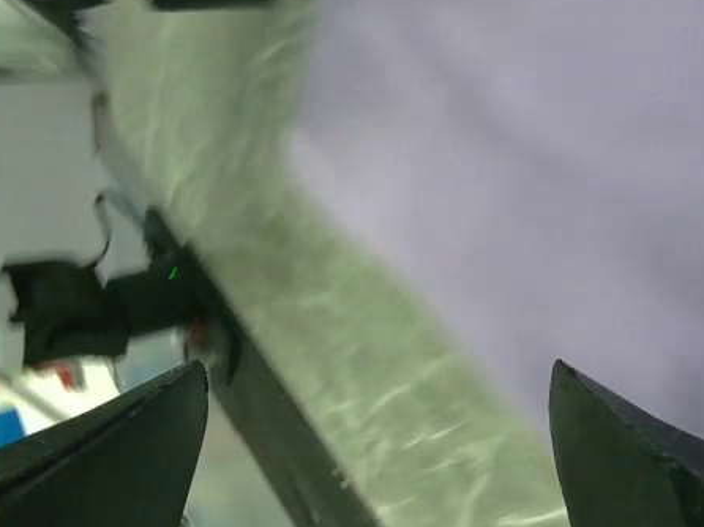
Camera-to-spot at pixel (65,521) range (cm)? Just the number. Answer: 8.8
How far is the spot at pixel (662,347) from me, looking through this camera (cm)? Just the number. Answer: 18.8
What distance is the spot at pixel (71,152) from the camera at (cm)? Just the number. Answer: 76.7
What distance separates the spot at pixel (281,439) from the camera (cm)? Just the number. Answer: 48.7
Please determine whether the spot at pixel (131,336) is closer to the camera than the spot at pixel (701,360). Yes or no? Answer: no
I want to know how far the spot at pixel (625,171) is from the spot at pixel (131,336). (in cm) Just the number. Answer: 45.9
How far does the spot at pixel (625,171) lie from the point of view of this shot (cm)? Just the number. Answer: 18.6
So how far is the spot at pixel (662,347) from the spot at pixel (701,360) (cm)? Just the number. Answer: 1.3
